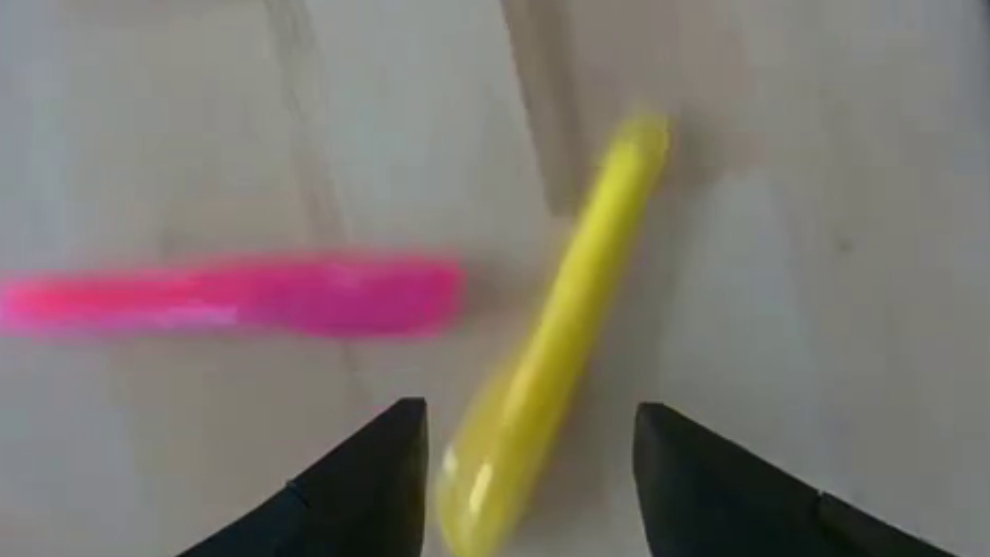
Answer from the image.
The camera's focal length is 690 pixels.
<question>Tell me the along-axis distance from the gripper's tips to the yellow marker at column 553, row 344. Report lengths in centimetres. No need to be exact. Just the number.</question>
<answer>2</answer>
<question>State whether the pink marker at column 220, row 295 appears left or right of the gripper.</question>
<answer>left</answer>
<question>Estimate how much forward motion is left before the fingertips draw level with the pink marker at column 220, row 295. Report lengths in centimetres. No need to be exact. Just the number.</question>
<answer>2</answer>
